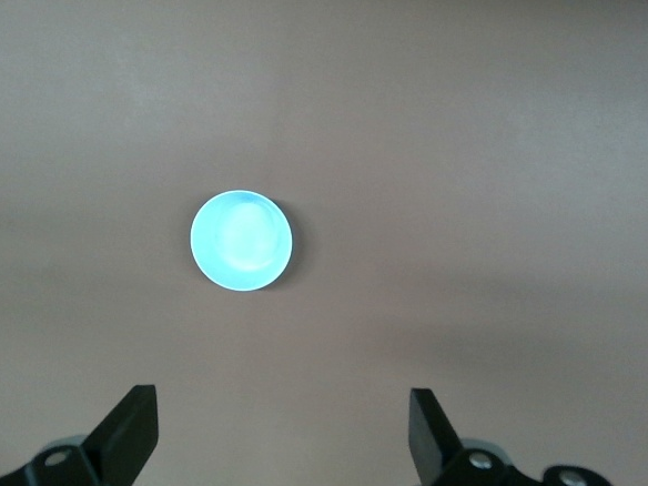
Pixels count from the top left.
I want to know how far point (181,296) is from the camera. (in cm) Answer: approximately 55.8 cm
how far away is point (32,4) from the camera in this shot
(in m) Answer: approximately 0.498 m
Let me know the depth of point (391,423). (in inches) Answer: approximately 22.9 in
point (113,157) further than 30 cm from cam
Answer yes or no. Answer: yes
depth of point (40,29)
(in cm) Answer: approximately 50.3 cm
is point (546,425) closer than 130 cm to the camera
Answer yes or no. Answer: yes
